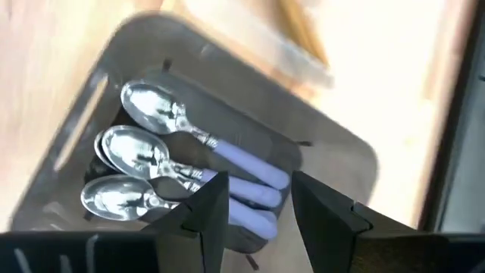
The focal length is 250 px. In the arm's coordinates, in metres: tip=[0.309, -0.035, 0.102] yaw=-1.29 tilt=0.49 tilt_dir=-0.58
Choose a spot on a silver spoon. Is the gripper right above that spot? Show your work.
Silver spoon: at (135, 150)
Where the gripper would land: (204, 153)
Offset right in the picture ≈ -0.055 m
Offset up in the picture ≈ 0.005 m
Picture right, in the arm's axes = (cos(yaw), sin(yaw)) = (cos(-1.29), sin(-1.29)) = (0.277, -0.961)
Picture up, in the arm's axes = (-sin(yaw), cos(yaw)) = (0.961, 0.277)
Move = offset right * picture right + offset up * picture up = -0.055 * (0.277, -0.961) + 0.005 * (0.961, 0.277) = (-0.010, 0.054) m
Target = tip + move = (0.309, -0.035) + (-0.010, 0.054) = (0.299, 0.019) m
Distance to move = sqrt((-0.010)^2 + 0.054^2) = 0.055 m
Lined up (within 0.02 m)? 0.055 >= 0.02, so no
